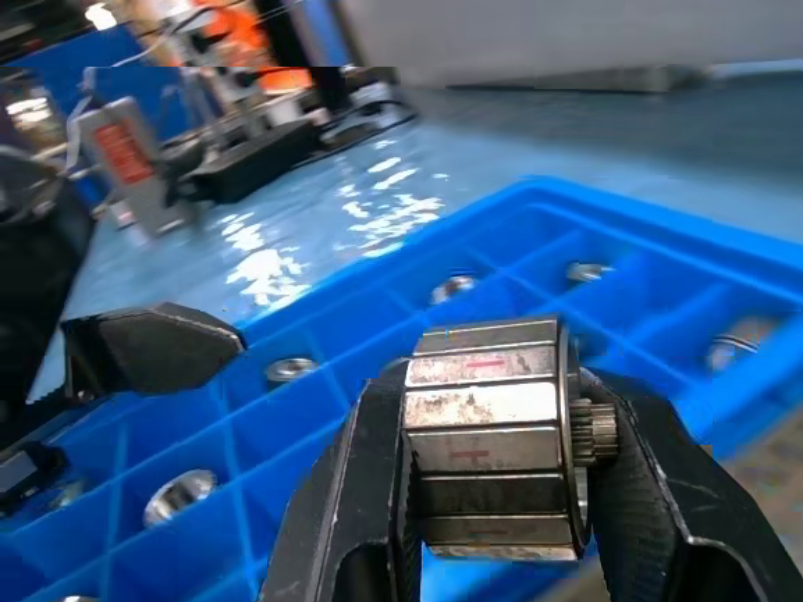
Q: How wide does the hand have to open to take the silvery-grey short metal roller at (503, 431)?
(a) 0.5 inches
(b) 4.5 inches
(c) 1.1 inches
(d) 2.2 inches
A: c
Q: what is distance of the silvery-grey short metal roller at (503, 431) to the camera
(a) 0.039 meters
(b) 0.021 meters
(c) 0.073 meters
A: c
